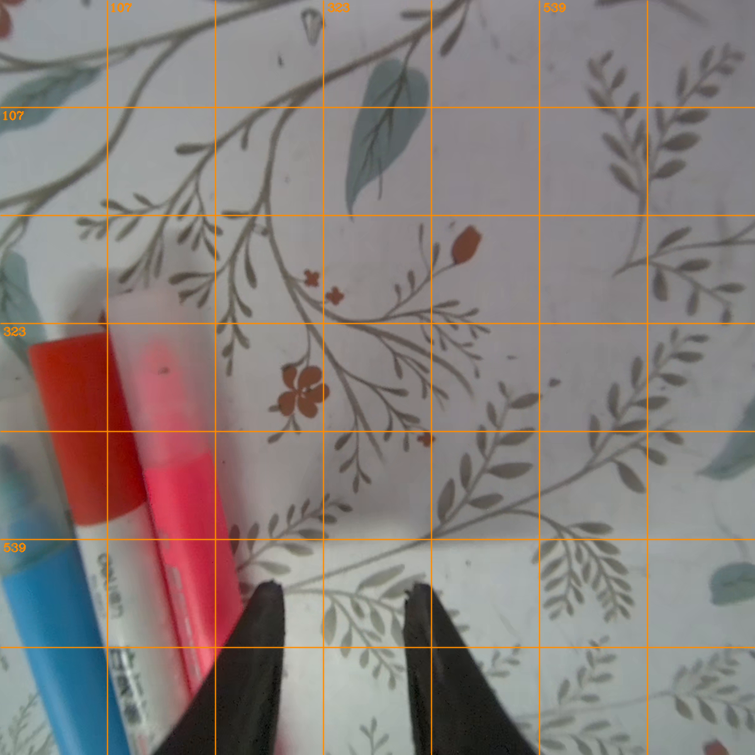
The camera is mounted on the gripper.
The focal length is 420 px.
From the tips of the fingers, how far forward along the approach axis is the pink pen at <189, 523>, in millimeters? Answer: around 8 millimeters
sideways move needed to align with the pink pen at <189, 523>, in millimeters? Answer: 34 millimeters to the left
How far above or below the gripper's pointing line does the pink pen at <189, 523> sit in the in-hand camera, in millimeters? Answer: 16 millimeters up
